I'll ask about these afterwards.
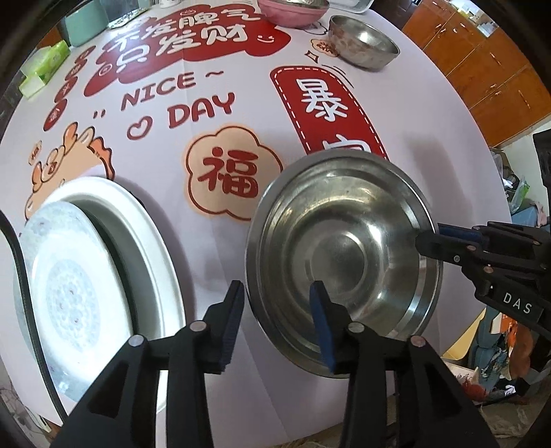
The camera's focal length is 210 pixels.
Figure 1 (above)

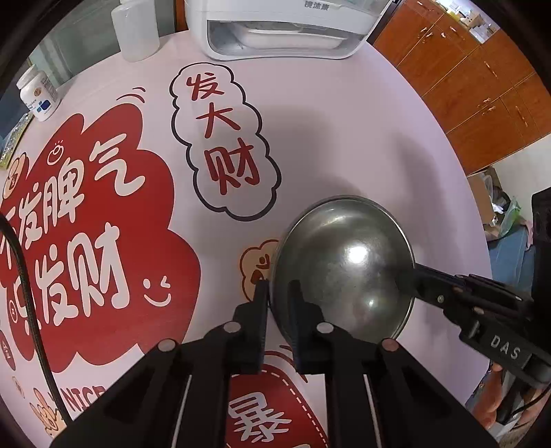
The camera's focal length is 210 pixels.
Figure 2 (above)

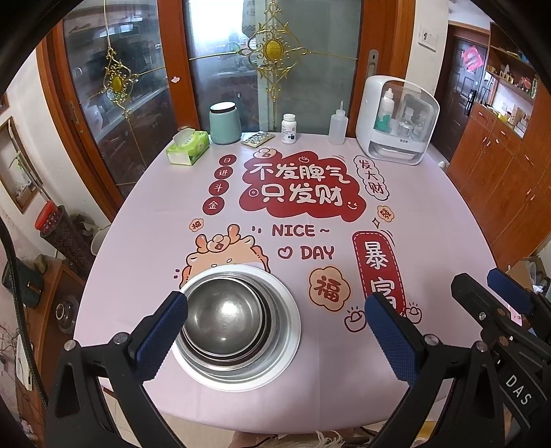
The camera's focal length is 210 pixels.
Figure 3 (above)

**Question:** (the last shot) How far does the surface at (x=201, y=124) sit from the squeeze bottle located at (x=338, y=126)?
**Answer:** 53.8 cm.

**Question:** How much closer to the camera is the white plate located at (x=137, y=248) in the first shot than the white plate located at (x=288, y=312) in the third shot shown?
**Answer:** 20.6 cm.

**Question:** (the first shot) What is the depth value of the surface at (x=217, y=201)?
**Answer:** 16.2 cm.

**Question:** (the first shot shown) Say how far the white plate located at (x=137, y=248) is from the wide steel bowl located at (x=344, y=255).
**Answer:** 16.0 cm.

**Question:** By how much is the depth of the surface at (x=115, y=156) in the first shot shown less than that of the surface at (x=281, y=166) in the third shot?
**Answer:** 45.4 cm.

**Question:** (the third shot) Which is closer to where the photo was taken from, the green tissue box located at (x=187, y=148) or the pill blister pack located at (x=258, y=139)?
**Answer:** The green tissue box.

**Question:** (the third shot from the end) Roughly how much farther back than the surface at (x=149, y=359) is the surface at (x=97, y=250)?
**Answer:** 5.5 cm.

